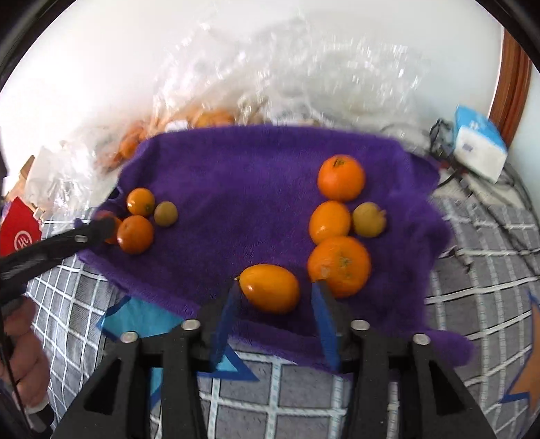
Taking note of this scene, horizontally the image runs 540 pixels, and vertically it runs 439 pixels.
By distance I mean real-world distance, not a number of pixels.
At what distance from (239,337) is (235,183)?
0.157 m

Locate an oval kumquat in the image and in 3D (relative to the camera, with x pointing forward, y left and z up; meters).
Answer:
(270, 287), at (0.123, 0.000, -0.041)

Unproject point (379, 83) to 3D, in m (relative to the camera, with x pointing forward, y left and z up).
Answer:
(0.218, -0.147, 0.189)

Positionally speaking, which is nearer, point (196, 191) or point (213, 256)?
point (213, 256)

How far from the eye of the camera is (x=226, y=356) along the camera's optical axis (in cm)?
12.8

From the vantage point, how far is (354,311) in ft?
0.422

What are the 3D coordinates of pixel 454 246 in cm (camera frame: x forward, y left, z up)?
(13.8, -16.7, -2.2)

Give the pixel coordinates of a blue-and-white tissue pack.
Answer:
[478, 148]

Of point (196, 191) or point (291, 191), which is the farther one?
point (196, 191)

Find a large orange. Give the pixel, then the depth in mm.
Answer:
(340,265), 119 mm

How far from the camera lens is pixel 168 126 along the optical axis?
294 mm

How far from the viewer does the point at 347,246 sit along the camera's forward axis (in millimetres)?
124

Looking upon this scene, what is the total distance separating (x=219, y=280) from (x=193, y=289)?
0.93 inches

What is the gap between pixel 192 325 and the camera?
74 mm

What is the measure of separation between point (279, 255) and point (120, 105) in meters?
0.493

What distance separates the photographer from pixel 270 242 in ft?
0.570

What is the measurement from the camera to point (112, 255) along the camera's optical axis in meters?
0.188

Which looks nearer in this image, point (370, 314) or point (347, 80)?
point (370, 314)

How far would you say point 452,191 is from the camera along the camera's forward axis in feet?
0.588

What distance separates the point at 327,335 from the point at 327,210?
0.319 ft
